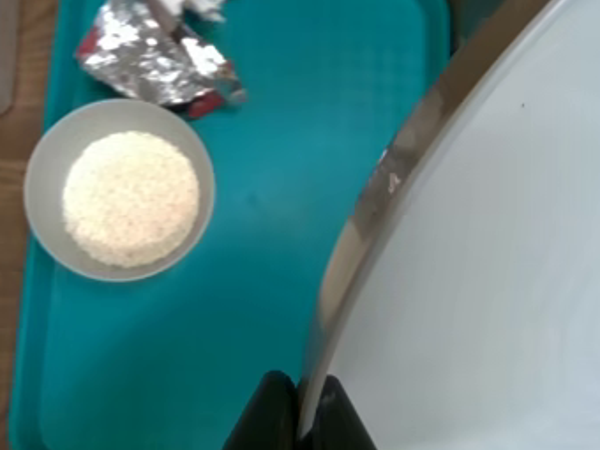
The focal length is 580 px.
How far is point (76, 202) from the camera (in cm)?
40.3
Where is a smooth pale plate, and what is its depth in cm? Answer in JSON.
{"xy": [599, 355], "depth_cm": 13.6}
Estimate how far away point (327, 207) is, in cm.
44.1
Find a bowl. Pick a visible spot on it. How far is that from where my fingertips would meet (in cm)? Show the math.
Where the fingertips would meet: at (294, 398), depth ≈ 9.5 cm
Bowl: at (115, 115), depth ≈ 39.0 cm
Ahead = object depth - fingertip depth = 39.0 - 9.5 = 29.5 cm
Right of the fingertips ≈ -12.4 cm
Down from the fingertips ≈ -8.8 cm
Distance = √(ahead² + right² + down²) = √(29.5² + (-12.4)² + (-8.8)²) = 33.2 cm
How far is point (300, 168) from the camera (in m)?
0.44
